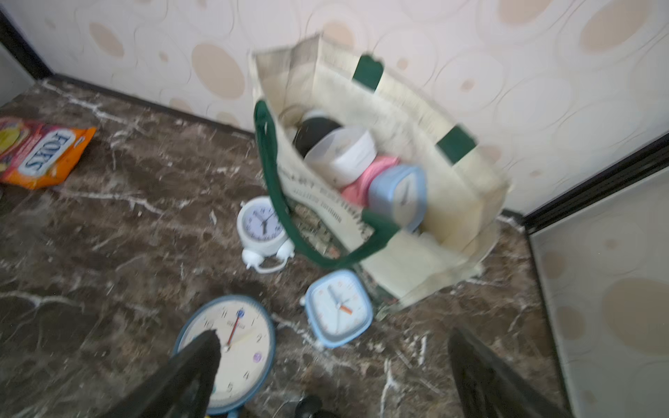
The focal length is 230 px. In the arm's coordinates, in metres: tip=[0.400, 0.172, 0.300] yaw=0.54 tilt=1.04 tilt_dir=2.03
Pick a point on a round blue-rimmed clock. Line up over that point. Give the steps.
Round blue-rimmed clock: pixel (240, 321)
Going straight down, the gripper lands at: (305, 359)
Error right in the image ≈ -0.093 m
Error up in the image ≈ 0.041 m
Image right, in the arm's axes = (cos(yaw), sin(yaw)) = (cos(0.54), sin(0.54)) = (0.858, 0.514)
Image up, in the arm's axes = (-sin(yaw), cos(yaw)) = (-0.514, 0.858)
Move = error right · image right + error up · image up = -0.093 · (0.858, 0.514) + 0.041 · (-0.514, 0.858) = (-0.101, -0.013) m
Goal = tip + move = (0.400, 0.172) + (-0.101, -0.013) = (0.299, 0.159) m
Length of the move = √((-0.101)² + (-0.013)²) = 0.102 m
Lined up before moving (within 0.02 m)? 0.102 ≥ 0.02, so no
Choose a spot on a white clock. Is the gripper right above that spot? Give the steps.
White clock: pixel (261, 231)
Going straight down, the gripper lands at: (305, 359)
Error right in the image ≈ -0.087 m
Error up in the image ≈ 0.169 m
Image right, in the arm's axes = (cos(yaw), sin(yaw)) = (cos(0.54), sin(0.54)) = (0.858, 0.514)
Image up, in the arm's axes = (-sin(yaw), cos(yaw)) = (-0.514, 0.858)
Move = error right · image right + error up · image up = -0.087 · (0.858, 0.514) + 0.169 · (-0.514, 0.858) = (-0.162, 0.100) m
Goal = tip + move = (0.400, 0.172) + (-0.162, 0.100) = (0.238, 0.272) m
Length of the move = √((-0.162)² + 0.100²) = 0.190 m
Lined up (within 0.02 m)? 0.190 ≥ 0.02, so no
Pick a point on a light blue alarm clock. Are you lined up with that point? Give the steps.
Light blue alarm clock: pixel (338, 303)
Going straight down, the gripper lands at: (305, 359)
Error right in the image ≈ 0.042 m
Error up in the image ≈ 0.067 m
Image right, in the arm's axes = (cos(yaw), sin(yaw)) = (cos(0.54), sin(0.54)) = (0.858, 0.514)
Image up, in the arm's axes = (-sin(yaw), cos(yaw)) = (-0.514, 0.858)
Move = error right · image right + error up · image up = 0.042 · (0.858, 0.514) + 0.067 · (-0.514, 0.858) = (0.002, 0.079) m
Goal = tip + move = (0.400, 0.172) + (0.002, 0.079) = (0.402, 0.251) m
Length of the move = √(0.002² + 0.079²) = 0.079 m
Lined up (within 0.02 m)? 0.079 ≥ 0.02, so no
